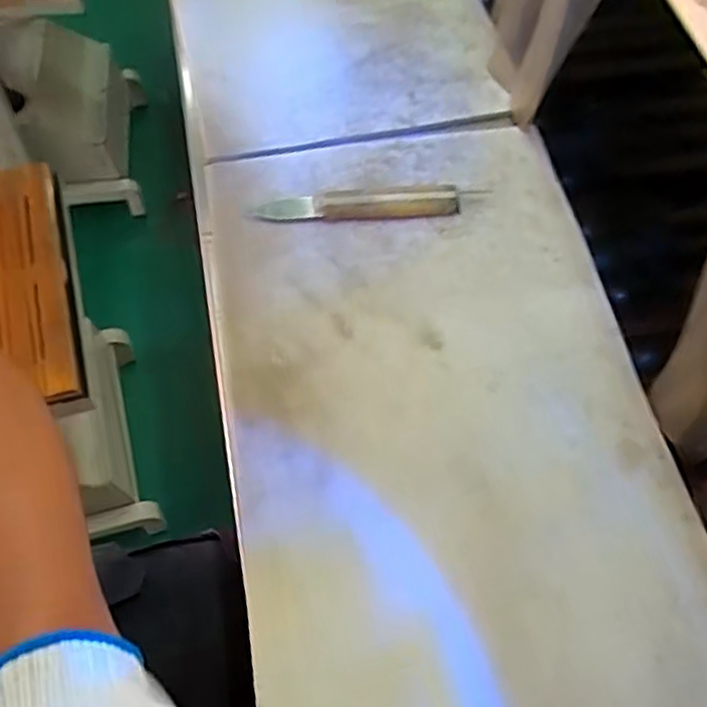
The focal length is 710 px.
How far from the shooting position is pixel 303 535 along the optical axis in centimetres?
46.5

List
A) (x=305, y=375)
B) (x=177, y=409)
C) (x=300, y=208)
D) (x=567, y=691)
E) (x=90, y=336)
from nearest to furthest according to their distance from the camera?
(x=567, y=691)
(x=305, y=375)
(x=300, y=208)
(x=90, y=336)
(x=177, y=409)

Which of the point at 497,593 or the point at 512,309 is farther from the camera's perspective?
the point at 512,309

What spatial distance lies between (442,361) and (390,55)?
0.358 metres

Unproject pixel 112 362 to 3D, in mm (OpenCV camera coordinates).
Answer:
(-454, 17, 1352)

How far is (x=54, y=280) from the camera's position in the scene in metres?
0.889

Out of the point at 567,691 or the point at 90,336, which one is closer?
the point at 567,691

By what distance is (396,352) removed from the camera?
53.1cm

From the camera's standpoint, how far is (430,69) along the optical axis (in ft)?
2.357

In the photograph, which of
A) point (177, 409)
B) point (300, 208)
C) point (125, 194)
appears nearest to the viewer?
point (300, 208)

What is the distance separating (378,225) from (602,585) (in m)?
0.328

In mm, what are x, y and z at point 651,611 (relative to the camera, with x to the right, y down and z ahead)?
(185, 160, 431)

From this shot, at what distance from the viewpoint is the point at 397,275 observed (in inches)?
22.80

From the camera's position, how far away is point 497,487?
468 mm

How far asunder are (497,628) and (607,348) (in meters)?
0.225

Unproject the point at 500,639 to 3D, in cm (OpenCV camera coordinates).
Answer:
(9.1, 17.7, 43.1)

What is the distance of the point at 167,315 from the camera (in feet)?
6.159

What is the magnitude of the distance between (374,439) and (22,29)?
3.895ft

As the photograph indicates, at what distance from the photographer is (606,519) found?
454 millimetres

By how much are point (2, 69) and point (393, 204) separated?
1.069 m

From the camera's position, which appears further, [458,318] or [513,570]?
[458,318]

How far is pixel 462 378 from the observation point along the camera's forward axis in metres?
0.514

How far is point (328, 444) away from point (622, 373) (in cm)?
22.3
